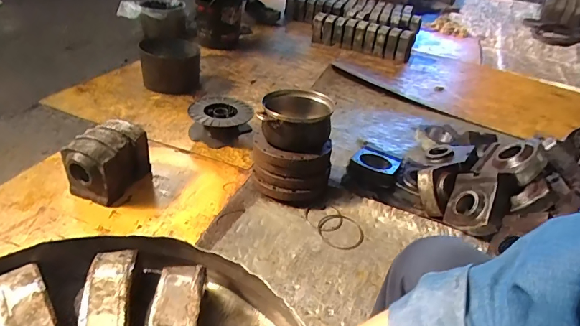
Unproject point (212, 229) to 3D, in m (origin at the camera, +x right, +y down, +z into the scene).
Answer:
(-0.233, 0.199, 1.205)

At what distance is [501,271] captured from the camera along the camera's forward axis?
1.018 ft

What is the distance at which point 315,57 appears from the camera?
103.06 inches

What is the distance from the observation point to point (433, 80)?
2609mm

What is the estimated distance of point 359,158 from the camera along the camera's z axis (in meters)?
1.456

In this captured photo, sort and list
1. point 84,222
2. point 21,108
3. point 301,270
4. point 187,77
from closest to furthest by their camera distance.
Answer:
1. point 301,270
2. point 84,222
3. point 21,108
4. point 187,77

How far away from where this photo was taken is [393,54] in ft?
9.201

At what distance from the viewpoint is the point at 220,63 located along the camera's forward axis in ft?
7.529

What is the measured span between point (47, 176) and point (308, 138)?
91.1cm

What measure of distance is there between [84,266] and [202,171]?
84.5cm

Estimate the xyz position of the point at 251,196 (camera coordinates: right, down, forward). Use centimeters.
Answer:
(-12.4, 10.8, 130.4)

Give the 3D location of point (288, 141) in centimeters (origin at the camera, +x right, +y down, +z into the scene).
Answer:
(-0.3, -7.0, 129.1)

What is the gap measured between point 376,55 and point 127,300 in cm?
254.4

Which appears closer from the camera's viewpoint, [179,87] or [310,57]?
[179,87]

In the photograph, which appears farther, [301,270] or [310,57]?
[310,57]

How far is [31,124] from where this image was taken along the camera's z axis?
1697mm

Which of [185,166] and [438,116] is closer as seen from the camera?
[185,166]

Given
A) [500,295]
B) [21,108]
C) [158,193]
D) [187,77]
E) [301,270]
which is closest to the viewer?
[500,295]

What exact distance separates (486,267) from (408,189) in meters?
1.109

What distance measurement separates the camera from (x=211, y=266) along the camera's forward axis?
630mm

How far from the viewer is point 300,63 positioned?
2.499m

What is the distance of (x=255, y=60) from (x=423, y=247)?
6.590ft

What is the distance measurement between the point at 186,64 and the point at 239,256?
1.310 meters
